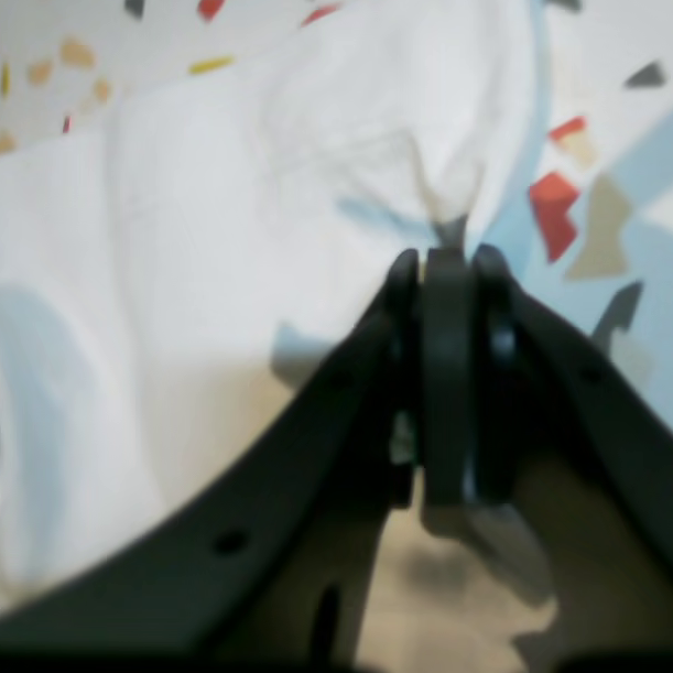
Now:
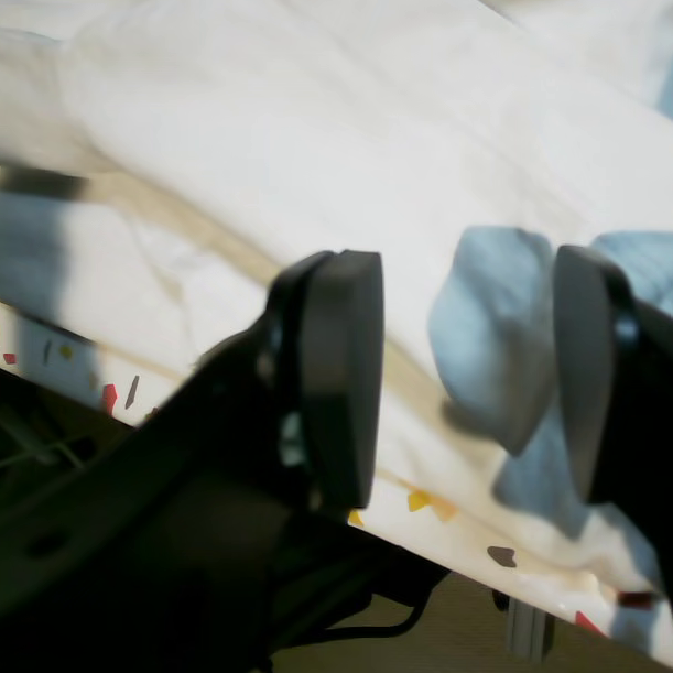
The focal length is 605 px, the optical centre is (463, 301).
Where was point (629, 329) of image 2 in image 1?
on the gripper
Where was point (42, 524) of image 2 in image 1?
on the gripper
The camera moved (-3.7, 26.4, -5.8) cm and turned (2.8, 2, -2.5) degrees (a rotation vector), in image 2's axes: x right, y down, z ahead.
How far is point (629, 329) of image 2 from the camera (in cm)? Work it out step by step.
Same point in image 1: it moves with the camera, so can't triangulate
Depth ≈ 8.4 cm
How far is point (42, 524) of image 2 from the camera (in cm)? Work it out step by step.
Same point in image 1: it moves with the camera, so can't triangulate
Depth ≈ 5.7 cm
